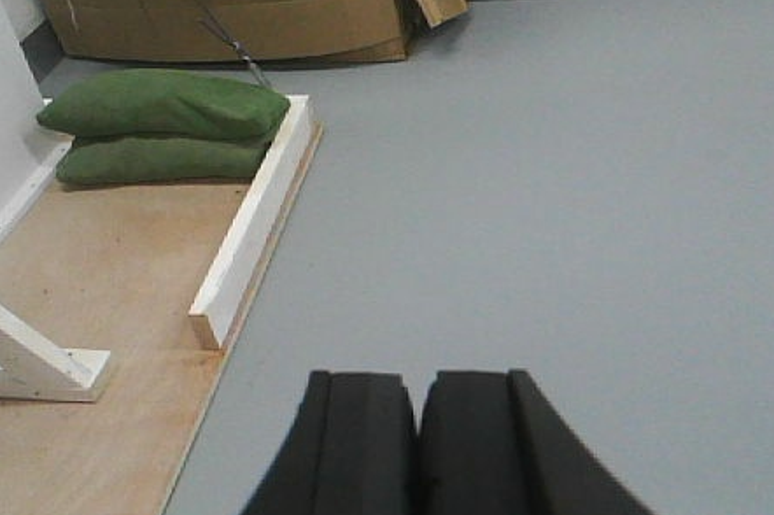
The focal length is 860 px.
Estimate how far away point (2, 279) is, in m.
1.584
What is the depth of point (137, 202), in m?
1.730
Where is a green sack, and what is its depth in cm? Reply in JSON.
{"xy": [116, 102], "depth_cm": 171.0}
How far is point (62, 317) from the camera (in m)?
1.479
